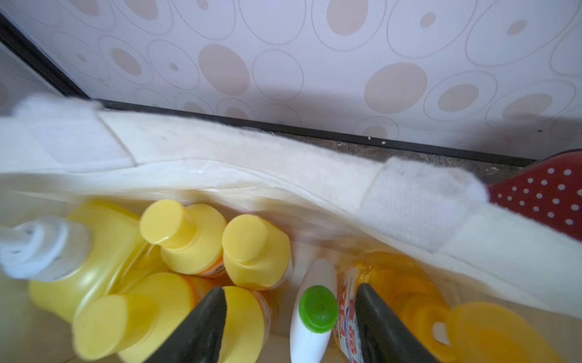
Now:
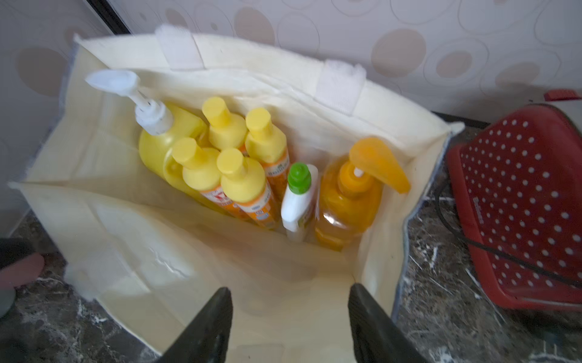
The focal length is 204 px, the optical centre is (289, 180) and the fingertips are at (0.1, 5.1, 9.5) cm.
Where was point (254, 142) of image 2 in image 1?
[242, 267]
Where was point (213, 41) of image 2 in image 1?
[146, 125]
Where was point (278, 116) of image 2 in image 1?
[275, 210]
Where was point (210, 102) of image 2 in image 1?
[154, 214]
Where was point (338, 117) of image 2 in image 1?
[403, 246]
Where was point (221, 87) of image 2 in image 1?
[174, 184]
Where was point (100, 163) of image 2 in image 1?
out of view
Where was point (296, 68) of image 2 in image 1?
[321, 170]
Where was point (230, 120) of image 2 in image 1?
[195, 229]
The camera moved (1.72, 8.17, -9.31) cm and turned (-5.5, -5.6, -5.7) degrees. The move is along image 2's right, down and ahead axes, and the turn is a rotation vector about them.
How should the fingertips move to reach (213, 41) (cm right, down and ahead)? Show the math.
Match in image 1: (146, 125)
Lens distortion: small, but non-square pixels can throw off triangulation
Depth by eye ≈ 19.1 cm
Right of the camera ≈ -7.2 cm
Down from the camera ≈ -12.2 cm
Offset = (right, down, depth) - fingertips = (-7.2, -12.2, 19.1) - (0.1, 5.1, 9.5) = (-7.3, -17.3, 9.6) cm
If I closed now, would that point be between the fingertips? no
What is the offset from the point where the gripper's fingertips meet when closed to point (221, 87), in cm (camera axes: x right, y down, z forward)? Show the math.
Match in image 1: (174, 184)
Lens distortion: small, but non-square pixels can throw off triangulation
Depth by eye ≈ 23.4 cm
Right of the camera ≈ -7.9 cm
Down from the camera ≈ -9.9 cm
Offset = (right, down, depth) - fingertips = (-7.9, -9.9, 23.4) - (0.1, 5.1, 9.5) = (-8.0, -15.0, 13.9) cm
If I closed now, would that point be between the fingertips? no
